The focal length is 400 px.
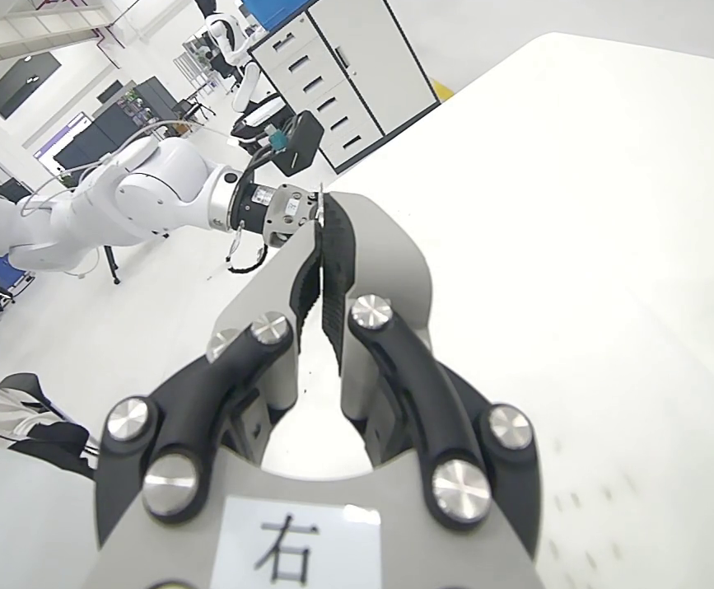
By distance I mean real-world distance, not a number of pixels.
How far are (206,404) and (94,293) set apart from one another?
180.82 inches

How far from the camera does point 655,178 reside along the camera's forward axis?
0.339 metres

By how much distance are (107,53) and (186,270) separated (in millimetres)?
4773

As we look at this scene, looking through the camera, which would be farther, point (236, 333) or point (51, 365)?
point (51, 365)

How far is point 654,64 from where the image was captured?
41.6cm

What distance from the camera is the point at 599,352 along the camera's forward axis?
0.943 ft

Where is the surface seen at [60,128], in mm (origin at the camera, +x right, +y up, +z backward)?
(-4530, 2488, -5111)

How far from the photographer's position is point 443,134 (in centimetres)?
57.9

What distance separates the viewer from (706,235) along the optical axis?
29.1cm

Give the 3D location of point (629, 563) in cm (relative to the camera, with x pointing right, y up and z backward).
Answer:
(13.1, -12.9, -21.9)

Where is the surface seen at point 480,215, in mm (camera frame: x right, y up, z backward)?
(132, 84, -431)

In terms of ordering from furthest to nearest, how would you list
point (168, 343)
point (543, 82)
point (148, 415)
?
point (168, 343), point (543, 82), point (148, 415)

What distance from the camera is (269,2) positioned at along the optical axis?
1881mm

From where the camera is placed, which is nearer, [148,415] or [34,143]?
[148,415]

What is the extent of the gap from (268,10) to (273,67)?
1.081 ft

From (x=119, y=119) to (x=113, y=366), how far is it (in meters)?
3.194

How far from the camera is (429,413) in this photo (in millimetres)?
75

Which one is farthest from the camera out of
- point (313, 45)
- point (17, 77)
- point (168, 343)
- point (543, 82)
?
point (17, 77)

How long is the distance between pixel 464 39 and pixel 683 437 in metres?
3.281

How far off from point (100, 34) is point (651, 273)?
24.667ft

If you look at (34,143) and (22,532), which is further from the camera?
(34,143)

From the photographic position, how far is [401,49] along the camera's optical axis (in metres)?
2.010

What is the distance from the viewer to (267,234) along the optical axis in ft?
1.397
